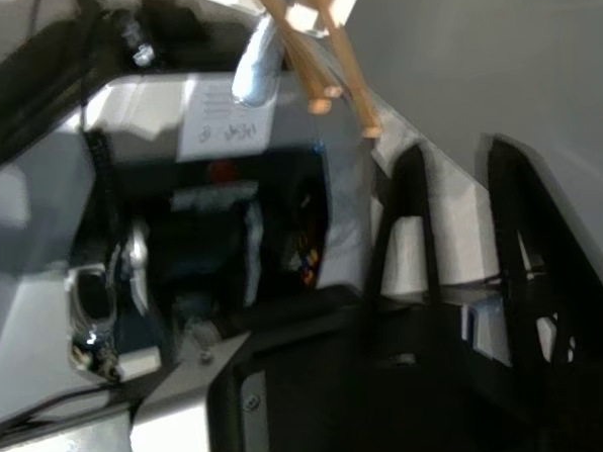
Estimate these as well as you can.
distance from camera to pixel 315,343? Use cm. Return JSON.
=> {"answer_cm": 52.9}
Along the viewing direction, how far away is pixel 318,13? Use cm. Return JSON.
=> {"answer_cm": 30.3}
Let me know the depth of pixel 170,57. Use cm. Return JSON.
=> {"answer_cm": 71.2}
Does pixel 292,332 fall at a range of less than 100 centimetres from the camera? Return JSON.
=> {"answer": true}
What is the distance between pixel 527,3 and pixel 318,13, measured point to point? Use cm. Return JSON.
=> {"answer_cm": 9.7}
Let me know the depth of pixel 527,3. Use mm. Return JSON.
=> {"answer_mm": 256}
